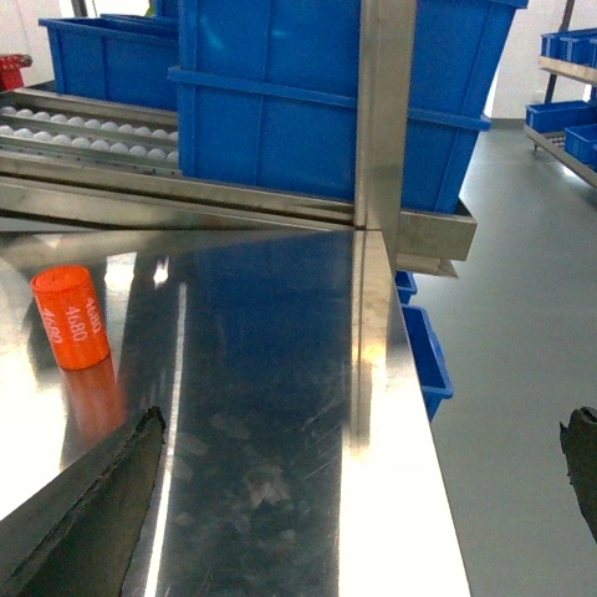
The capacitor: how long? Roughly is fine.
roughly 94 millimeters

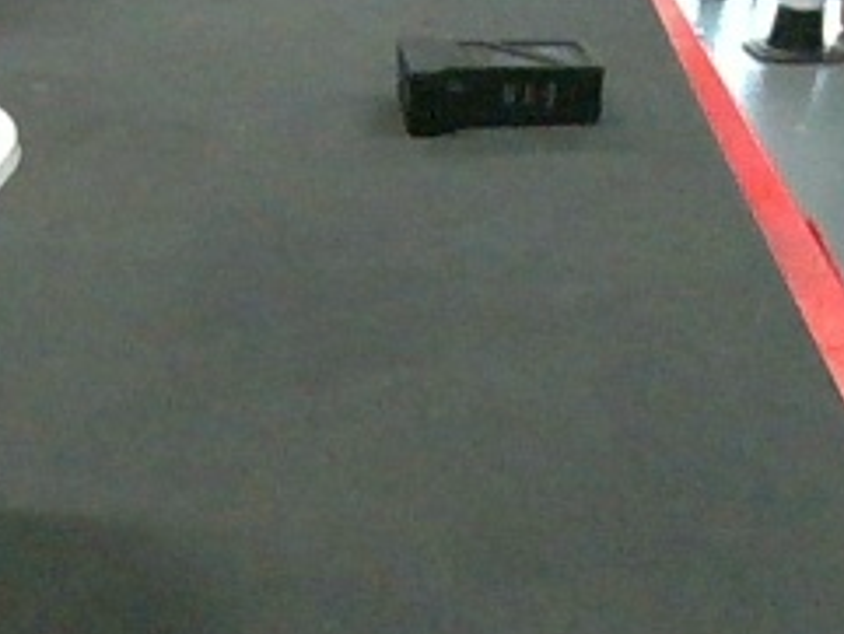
The black block: how long? Roughly is fine.
roughly 147 millimeters

